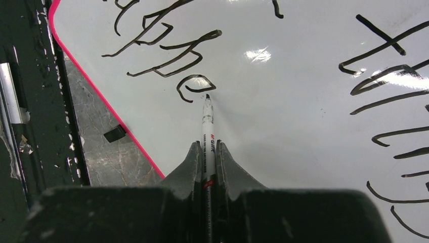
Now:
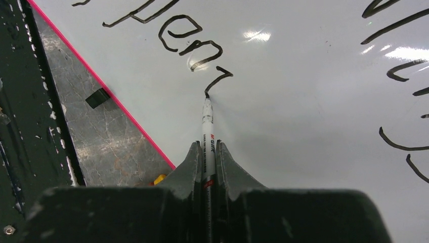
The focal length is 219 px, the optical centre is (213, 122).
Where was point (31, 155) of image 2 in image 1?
[48, 183]
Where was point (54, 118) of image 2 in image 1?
[73, 149]
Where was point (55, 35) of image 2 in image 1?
[81, 75]
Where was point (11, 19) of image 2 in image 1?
[44, 61]
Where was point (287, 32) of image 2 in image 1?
[289, 98]
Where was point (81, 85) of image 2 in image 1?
[100, 120]
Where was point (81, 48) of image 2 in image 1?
[105, 90]
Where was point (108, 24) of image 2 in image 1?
[132, 74]
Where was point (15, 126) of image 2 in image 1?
[37, 156]
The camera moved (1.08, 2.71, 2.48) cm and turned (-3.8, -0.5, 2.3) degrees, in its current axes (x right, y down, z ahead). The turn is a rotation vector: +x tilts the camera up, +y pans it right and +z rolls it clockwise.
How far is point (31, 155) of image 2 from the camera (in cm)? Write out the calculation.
Same point in image 1: (48, 183)
Lens distortion: small
Corrected for the turn = (48, 183) rotated by (3.8, 0.5, -2.3) degrees = (56, 174)
Shift in x = 56 - 31 = 25 px
Pixels from centre = 56 - 213 = -157 px
Depth = (focal length * move right - pixels from centre * move ahead) / shift = (219 * 1.08 - (-157) * 2.48) / 25 = (236.52 - (-389.36)) / 25 = 625.88 / 25 = 25.0 cm
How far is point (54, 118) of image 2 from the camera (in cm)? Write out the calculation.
Same point in image 1: (73, 149)
Lens distortion: small
Corrected for the turn = (73, 149) rotated by (3.8, 0.5, -2.3) degrees = (77, 140)
Shift in x = 77 - 54 = 23 px
Pixels from centre = 77 - 213 = -136 px
Depth = (focal length * move right - pixels from centre * move ahead) / shift = (219 * 1.08 - (-136) * 2.48) / 23 = (236.52 - (-337.28)) / 23 = 573.8 / 23 = 24.9 cm
